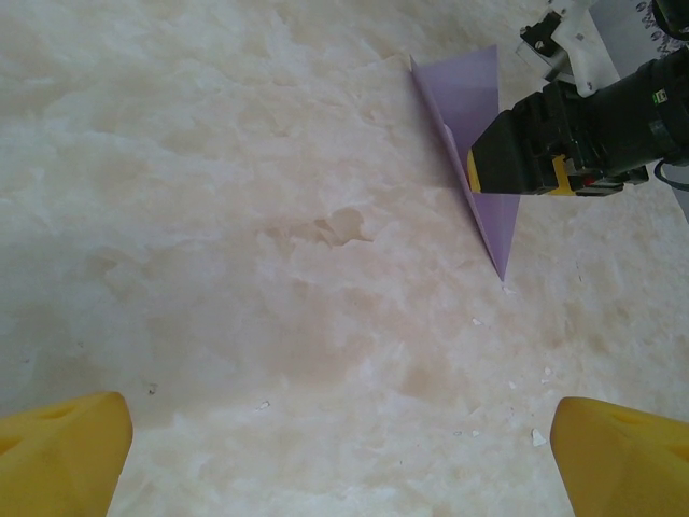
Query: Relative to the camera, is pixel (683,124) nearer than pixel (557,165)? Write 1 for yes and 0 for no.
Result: 1
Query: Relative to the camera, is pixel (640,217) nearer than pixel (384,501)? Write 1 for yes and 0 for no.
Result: 0
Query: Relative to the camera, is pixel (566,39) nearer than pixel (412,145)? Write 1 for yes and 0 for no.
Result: 1
